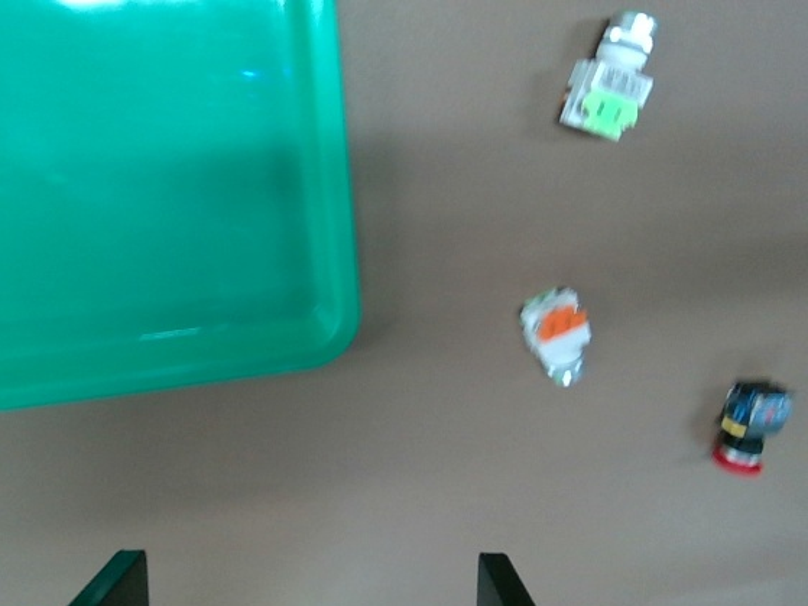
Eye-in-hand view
1. What movement along the gripper's own three axes takes its tips to the green tray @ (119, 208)? No need to be exact.
0.13 metres left / 0.13 metres up / 0.18 metres forward
